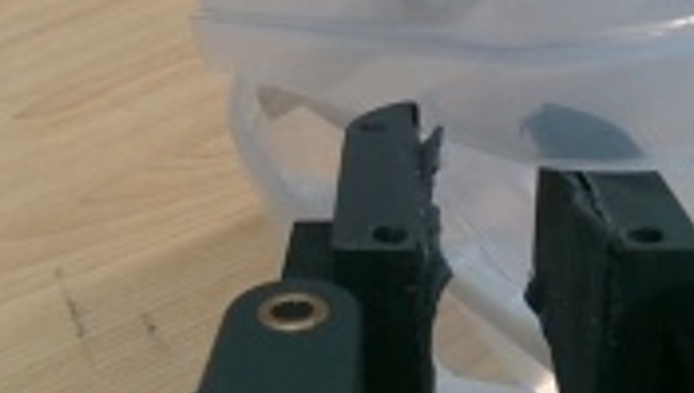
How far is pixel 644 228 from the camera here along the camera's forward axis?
0.080 metres

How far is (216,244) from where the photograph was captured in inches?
12.44

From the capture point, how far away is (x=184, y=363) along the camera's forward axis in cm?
28.9

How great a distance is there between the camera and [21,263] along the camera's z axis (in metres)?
0.313

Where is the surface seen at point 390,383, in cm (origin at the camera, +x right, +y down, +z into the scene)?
(0.4, 1.7, 8.1)

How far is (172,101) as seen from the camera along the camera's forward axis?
1.172 ft

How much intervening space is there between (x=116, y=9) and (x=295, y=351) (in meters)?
0.354

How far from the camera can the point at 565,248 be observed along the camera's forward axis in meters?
0.091

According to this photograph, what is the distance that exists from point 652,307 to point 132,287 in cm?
25.0

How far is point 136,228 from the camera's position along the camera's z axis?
0.321 metres

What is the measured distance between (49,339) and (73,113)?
10.1 cm

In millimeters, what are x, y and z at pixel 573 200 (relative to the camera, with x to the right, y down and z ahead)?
(23, 0, 88)

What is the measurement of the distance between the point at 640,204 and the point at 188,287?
0.238 meters

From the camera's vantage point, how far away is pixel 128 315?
0.983 feet

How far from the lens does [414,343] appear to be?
8.0 centimetres

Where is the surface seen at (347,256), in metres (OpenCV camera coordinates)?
(0.000, 0.005, 0.079)
